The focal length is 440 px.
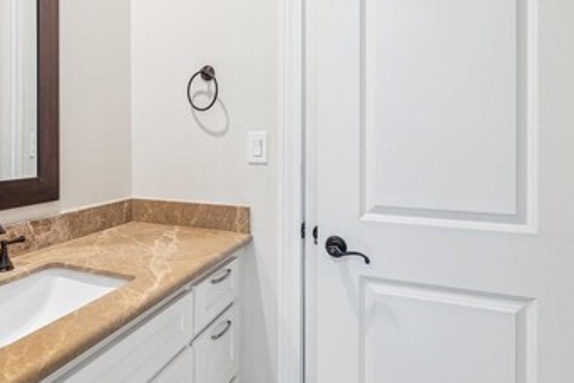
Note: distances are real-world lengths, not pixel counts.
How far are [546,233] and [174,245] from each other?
1.09 metres

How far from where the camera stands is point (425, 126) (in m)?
1.36

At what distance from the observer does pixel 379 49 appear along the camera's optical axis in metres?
1.38

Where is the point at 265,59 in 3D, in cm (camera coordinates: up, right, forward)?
(51, -9, 166)

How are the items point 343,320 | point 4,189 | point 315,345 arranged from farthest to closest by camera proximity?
point 315,345
point 343,320
point 4,189

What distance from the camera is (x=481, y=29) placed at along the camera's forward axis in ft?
4.24

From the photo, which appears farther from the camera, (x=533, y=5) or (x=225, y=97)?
(x=225, y=97)

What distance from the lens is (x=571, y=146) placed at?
1.28 meters

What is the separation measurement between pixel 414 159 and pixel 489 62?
33 cm

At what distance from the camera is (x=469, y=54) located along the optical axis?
131 cm

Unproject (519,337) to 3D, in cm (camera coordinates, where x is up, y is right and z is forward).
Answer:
(-38, 61, 138)

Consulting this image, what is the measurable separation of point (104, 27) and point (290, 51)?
0.77m

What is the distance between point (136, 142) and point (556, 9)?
1530 millimetres

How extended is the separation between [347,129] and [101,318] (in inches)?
35.4

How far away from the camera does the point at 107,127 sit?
1717 mm

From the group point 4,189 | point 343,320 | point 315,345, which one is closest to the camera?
point 4,189

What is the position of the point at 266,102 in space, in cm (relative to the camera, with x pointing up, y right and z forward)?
(35, -9, 168)

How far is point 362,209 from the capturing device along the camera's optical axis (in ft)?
4.75

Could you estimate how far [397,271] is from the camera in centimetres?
144

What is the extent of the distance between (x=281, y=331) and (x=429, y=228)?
0.71 m

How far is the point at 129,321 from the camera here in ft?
3.21

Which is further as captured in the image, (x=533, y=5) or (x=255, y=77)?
(x=255, y=77)

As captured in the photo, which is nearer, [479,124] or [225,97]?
[479,124]
